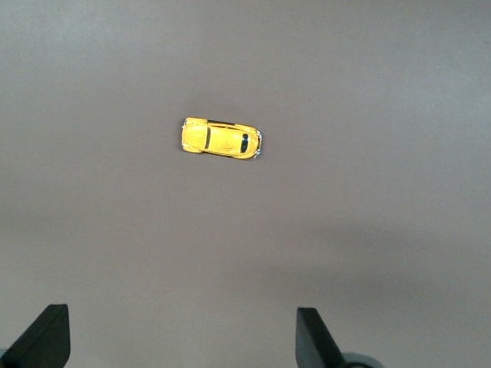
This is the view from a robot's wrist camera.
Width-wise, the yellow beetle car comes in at 43 millimeters.
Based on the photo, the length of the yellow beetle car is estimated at 109 millimeters.
